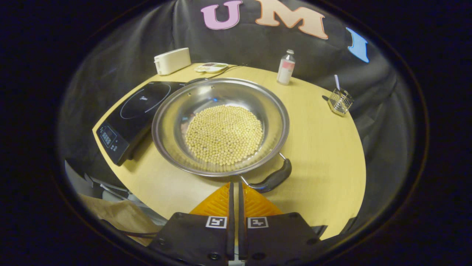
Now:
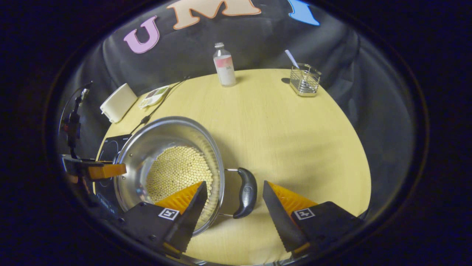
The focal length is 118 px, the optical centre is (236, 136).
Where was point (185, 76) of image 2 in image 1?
[243, 63]
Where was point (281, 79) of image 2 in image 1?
[322, 95]
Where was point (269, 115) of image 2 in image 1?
[309, 114]
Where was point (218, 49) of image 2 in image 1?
[288, 54]
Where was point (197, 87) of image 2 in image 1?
[254, 75]
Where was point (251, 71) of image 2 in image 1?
[300, 81]
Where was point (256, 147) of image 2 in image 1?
[298, 129]
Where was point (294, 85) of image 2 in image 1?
[331, 102]
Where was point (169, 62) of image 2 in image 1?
[236, 46]
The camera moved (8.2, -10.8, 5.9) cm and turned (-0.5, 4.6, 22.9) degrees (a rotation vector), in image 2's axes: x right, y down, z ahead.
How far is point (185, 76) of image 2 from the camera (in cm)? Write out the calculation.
Match in image 1: (243, 63)
Lens distortion: too large to triangulate
Depth by eye ~ 53.8 cm
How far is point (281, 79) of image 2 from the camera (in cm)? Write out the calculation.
Match in image 1: (322, 95)
Lens distortion: too large to triangulate
Depth by eye ~ 41.8 cm
